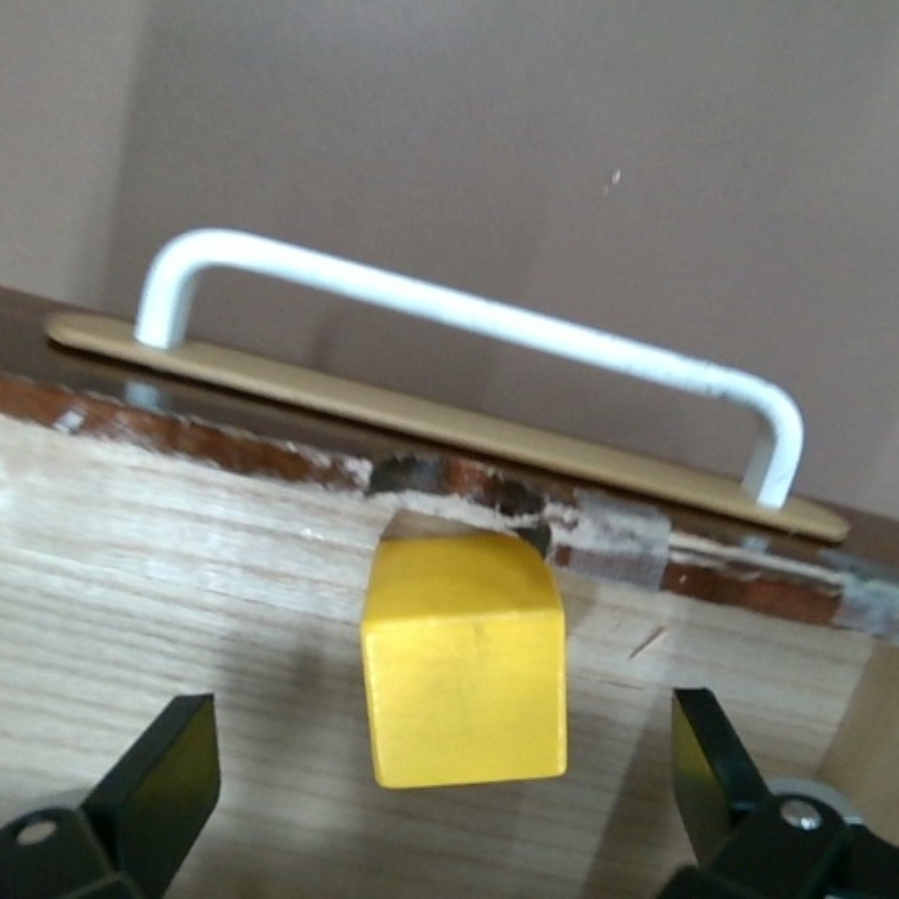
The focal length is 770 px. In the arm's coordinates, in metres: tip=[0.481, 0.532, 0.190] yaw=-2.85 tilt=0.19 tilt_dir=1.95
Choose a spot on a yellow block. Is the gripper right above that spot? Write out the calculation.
Yellow block: at (463, 610)
Where the gripper would land: (449, 650)
Offset right in the picture ≈ 0.004 m
Offset up in the picture ≈ 0.008 m
Picture right, in the arm's axes = (cos(yaw), sin(yaw)) = (cos(-2.85), sin(-2.85)) = (-0.958, -0.287)
Picture up, in the arm's axes = (-sin(yaw), cos(yaw)) = (0.287, -0.958)
Move = offset right × picture right + offset up × picture up = 0.004 × (-0.958, -0.287) + 0.008 × (0.287, -0.958) = (-0.002, -0.009) m
New position = tip + move = (0.481, 0.532) + (-0.002, -0.009) = (0.479, 0.523) m
Distance to move = √((-0.002)² + (-0.009)²) = 0.009 m
Lined up (within 0.02 m)? 0.009 < 0.02, so yes
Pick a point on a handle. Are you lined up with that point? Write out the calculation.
Handle: at (202, 250)
Where the gripper would land: (449, 650)
Offset right in the picture ≈ -0.054 m
Offset up in the picture ≈ 0.091 m
Picture right, in the arm's axes = (cos(yaw), sin(yaw)) = (cos(-2.85), sin(-2.85)) = (-0.958, -0.287)
Picture up, in the arm's axes = (-sin(yaw), cos(yaw)) = (0.287, -0.958)
Move = offset right × picture right + offset up × picture up = -0.054 × (-0.958, -0.287) + 0.091 × (0.287, -0.958) = (0.078, -0.072) m
New position = tip + move = (0.481, 0.532) + (0.078, -0.072) = (0.559, 0.460) m
Distance to move = √(0.078² + (-0.072)²) = 0.106 m
Lined up (within 0.02 m)? 0.106 ≥ 0.02, so no
